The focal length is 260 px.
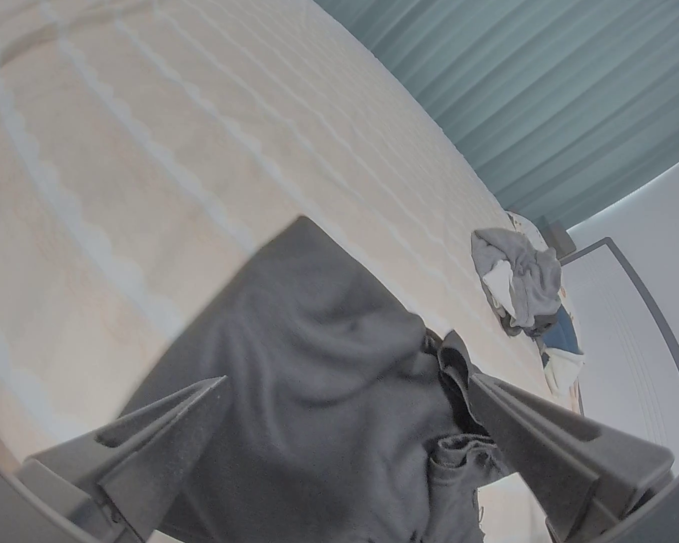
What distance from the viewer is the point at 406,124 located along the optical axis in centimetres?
63.0

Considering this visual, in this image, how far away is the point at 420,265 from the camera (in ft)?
1.050

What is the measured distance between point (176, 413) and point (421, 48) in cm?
172.5

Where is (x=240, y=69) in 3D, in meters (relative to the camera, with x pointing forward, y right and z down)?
(0.255, -0.125, -0.248)

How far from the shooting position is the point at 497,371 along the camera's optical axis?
0.349m

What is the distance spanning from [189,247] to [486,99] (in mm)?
1644

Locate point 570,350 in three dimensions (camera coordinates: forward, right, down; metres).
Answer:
(0.503, 0.581, 0.208)

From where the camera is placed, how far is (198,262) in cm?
14.7

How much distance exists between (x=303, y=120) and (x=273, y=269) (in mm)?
223

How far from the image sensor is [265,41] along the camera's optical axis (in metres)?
0.331

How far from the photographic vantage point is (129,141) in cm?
14.0

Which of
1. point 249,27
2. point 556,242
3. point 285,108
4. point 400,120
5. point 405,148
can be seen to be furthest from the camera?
point 556,242

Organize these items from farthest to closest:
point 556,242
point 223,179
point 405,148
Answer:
point 556,242, point 405,148, point 223,179

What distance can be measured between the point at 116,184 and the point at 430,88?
162.5 cm

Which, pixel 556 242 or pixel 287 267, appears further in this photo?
pixel 556 242

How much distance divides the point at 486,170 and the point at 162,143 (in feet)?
5.544

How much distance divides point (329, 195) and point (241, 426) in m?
0.216

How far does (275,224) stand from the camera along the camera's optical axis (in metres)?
0.200

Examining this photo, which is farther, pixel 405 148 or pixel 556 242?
pixel 556 242

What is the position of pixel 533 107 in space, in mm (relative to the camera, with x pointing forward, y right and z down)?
(1048, 1075, -895)

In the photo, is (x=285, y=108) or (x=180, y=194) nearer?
(x=180, y=194)

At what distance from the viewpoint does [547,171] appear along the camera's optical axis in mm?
1227

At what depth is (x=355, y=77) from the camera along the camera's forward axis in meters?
0.540
